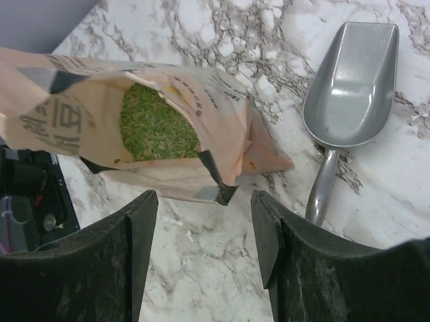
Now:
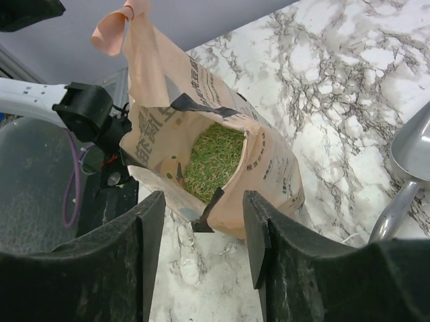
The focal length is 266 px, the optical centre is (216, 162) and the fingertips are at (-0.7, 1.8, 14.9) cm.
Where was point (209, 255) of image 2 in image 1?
[170, 274]
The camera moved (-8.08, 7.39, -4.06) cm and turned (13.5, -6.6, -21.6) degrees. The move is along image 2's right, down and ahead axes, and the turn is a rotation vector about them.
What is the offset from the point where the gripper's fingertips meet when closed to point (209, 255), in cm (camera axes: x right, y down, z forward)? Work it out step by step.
In image 1: (170, 274)
Lens distortion: small
Without the rotation = (170, 274) rotated by (-13.5, 6.6, 21.6) degrees = (142, 329)
Disparity in y = 329 - 255 = 74 px
Pixels from centre = 329 - 162 = 167 px
Depth = (focal length * move down - pixels from centre * move ahead) / disparity = (266 * 7.39 - 167 * (-4.06)) / 74 = (1965.74 - (-678.02)) / 74 = 2643.76 / 74 = 35.7 cm
Right of the camera ~ -0.8 cm
Down from the camera ~ 12.7 cm
Offset = (right, down, depth) - fingertips = (-0.8, 12.7, 35.7) - (-0.7, 1.8, 14.9) = (-0.1, 10.9, 20.8) cm
Would closing now pinch that exact spot? no
